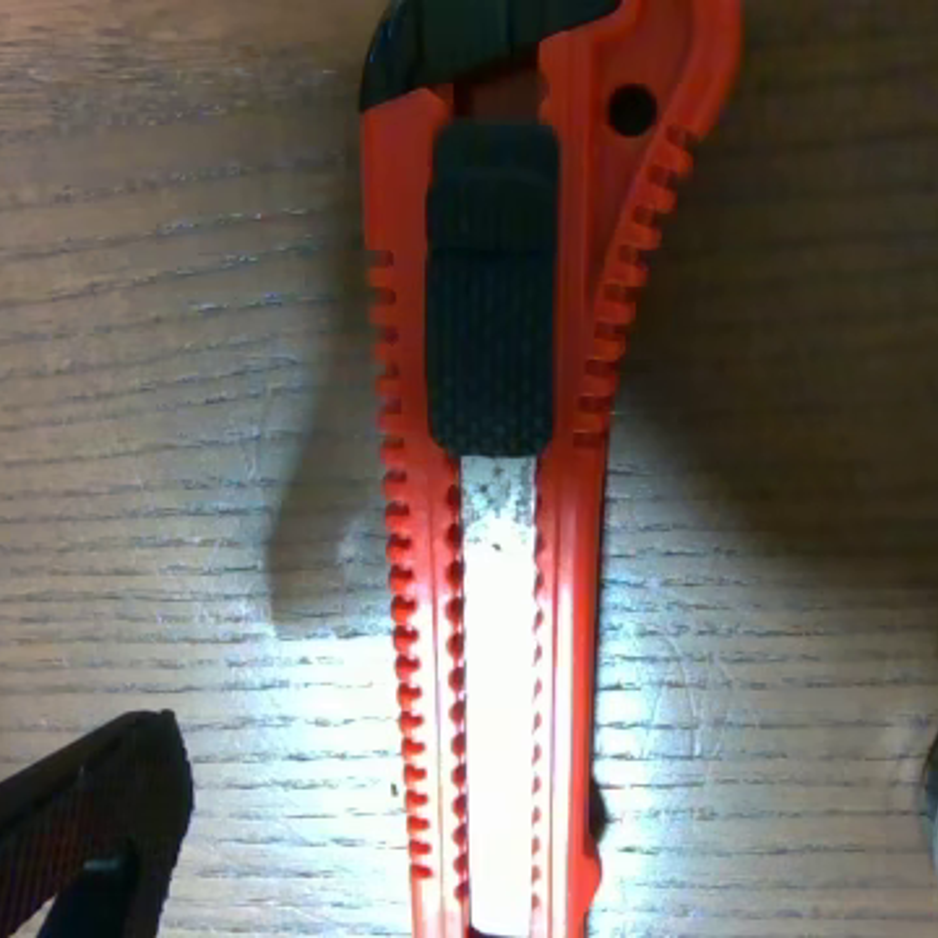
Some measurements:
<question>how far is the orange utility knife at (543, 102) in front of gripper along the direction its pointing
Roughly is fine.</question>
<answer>2 centimeters along the approach axis.</answer>
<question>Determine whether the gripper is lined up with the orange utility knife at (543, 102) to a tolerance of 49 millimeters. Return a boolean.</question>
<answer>False</answer>
